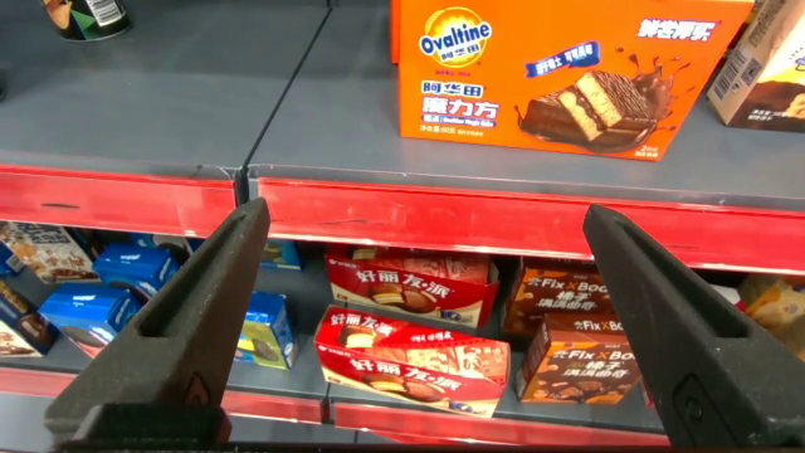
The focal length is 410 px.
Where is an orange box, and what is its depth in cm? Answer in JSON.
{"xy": [567, 69], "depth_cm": 22.7}
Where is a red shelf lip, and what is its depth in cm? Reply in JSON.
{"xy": [505, 215], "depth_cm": 25.2}
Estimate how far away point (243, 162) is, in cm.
26.9
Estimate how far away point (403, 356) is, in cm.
48.6
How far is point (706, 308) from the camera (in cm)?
8.3
